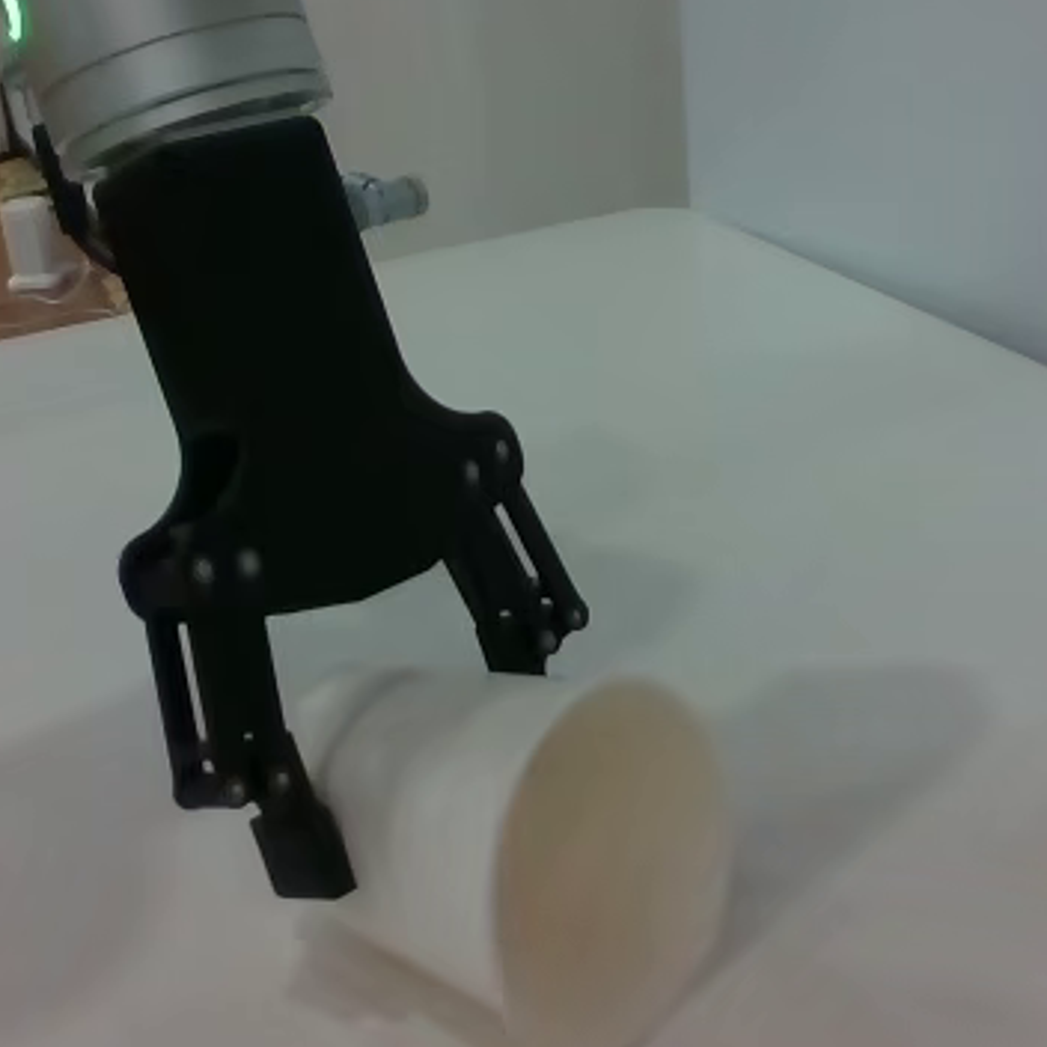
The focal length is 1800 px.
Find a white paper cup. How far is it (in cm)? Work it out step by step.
Location: (539, 834)
Opposite edges: (507, 1025), (517, 680)
Apparent size = sqrt((517 - 507)^2 + (1025 - 680)^2) = 345 px
True size: about 6.1 cm
Distance from the camera = focal length * true size / apparent size = 1800 * 6.1 / 345 = 31.8 cm
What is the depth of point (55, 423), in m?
0.64
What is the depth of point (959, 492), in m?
0.55
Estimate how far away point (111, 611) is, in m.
0.51
